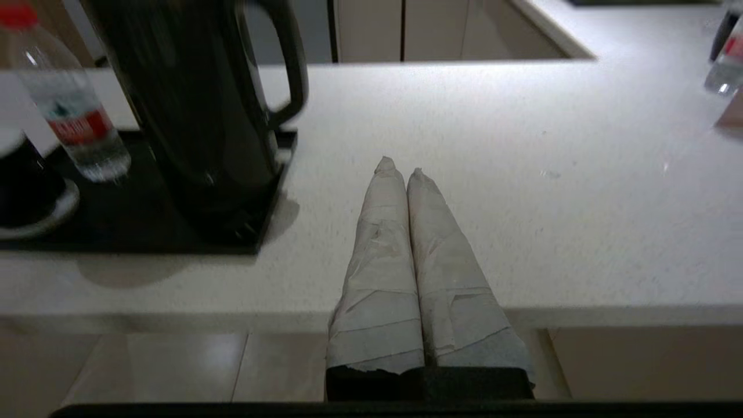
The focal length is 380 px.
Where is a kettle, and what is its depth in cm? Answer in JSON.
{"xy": [176, 42], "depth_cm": 32.4}
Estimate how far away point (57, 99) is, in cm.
42.6
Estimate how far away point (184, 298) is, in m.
0.367
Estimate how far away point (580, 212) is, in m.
0.443
